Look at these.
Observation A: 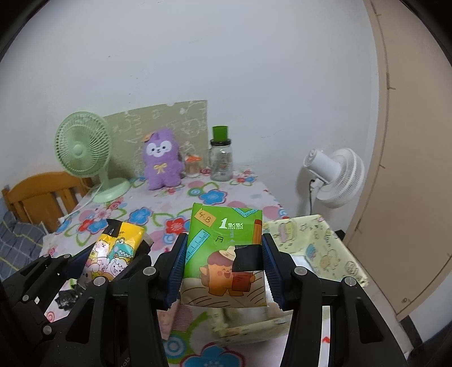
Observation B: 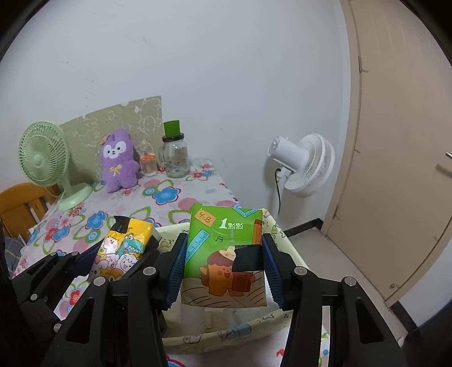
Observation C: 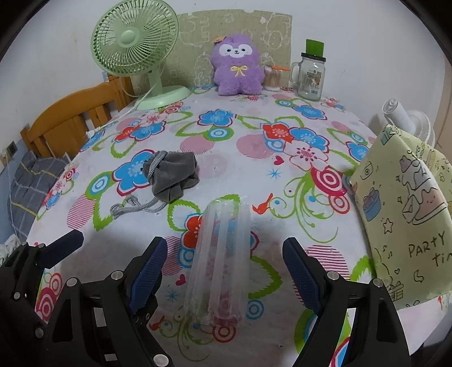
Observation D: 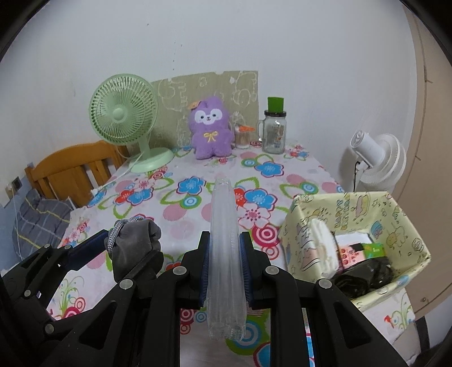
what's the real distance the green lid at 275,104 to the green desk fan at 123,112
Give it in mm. About 437 millimetres.
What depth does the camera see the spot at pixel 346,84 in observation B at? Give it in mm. About 692 millimetres.
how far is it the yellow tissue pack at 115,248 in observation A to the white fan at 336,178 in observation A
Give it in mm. About 771 millimetres.
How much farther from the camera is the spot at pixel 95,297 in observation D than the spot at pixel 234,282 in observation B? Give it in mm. 97 millimetres.
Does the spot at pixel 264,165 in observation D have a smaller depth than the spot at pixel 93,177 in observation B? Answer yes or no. Yes.
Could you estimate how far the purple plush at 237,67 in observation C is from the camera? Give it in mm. About 364 millimetres.
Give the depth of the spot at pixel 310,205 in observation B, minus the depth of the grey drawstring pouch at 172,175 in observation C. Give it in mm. 954 millimetres.
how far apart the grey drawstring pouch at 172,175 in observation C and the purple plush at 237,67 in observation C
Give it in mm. About 373 millimetres.
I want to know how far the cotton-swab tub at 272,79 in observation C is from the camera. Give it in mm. About 419 millimetres.
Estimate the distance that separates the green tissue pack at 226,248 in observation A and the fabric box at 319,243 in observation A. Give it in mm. About 221 millimetres.
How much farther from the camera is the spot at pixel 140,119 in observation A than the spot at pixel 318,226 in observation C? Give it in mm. 422 millimetres.
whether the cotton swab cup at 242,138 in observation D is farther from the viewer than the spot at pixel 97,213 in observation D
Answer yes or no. Yes.
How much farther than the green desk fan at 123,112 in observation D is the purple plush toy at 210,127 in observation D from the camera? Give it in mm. About 153 millimetres.
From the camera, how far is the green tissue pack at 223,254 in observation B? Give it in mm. About 102 millimetres.
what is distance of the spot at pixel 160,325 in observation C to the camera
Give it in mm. About 100 millimetres.
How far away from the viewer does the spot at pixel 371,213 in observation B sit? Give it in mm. About 785 millimetres.
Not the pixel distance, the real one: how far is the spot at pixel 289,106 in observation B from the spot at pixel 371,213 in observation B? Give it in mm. About 805 millimetres.
